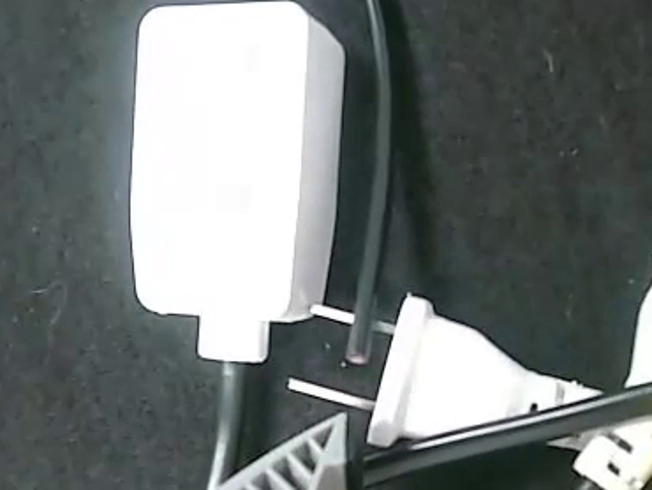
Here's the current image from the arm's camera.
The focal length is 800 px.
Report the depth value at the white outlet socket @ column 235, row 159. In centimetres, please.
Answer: 12.6
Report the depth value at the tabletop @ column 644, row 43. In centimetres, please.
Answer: 13.0
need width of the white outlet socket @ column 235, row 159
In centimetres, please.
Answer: 3.4
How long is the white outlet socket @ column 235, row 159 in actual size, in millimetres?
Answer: 57
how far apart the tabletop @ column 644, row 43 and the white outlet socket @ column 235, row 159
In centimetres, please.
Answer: 6.8
